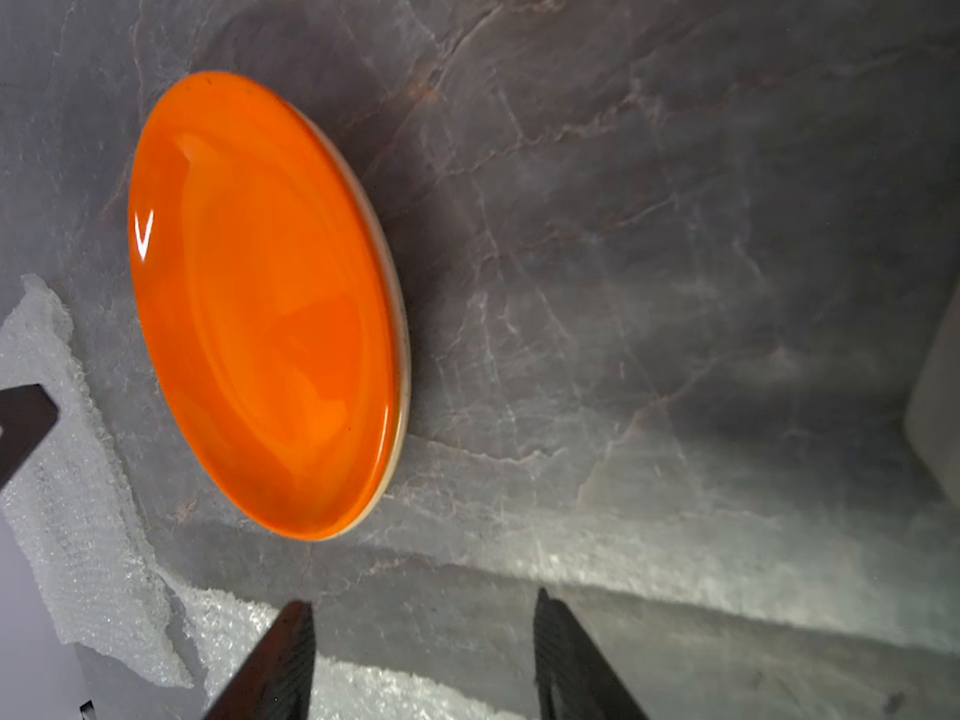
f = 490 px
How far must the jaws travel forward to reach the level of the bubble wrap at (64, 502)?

About 25.8 centimetres along the axis.

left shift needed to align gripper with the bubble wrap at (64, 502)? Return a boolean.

True

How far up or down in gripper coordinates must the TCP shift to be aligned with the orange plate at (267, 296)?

Shift 2.8 centimetres up.

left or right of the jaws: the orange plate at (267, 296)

Left for the orange plate at (267, 296).

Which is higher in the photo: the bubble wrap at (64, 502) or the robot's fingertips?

The bubble wrap at (64, 502) is higher in the photo.

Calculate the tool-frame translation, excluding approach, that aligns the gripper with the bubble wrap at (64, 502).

It's 30.3 centimetres left and 20.3 centimetres down in the gripper's frame.

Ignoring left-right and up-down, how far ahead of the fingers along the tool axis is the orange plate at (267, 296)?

Something like 10.3 centimetres.

